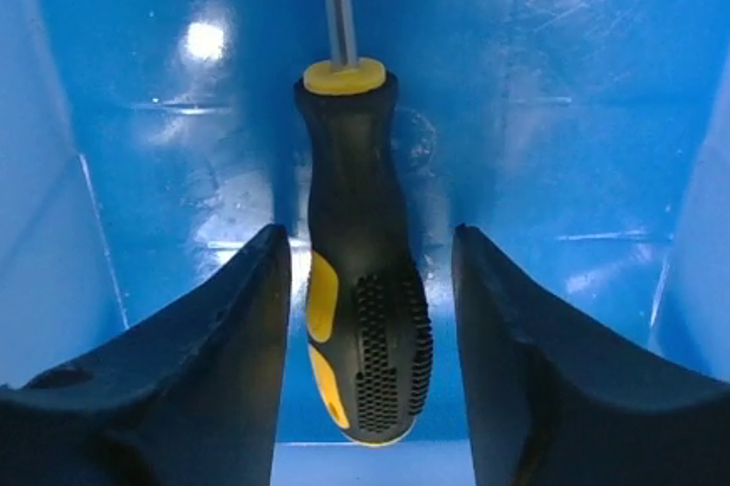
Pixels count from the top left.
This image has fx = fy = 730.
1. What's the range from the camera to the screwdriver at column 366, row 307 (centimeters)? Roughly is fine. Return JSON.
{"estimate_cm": 14}
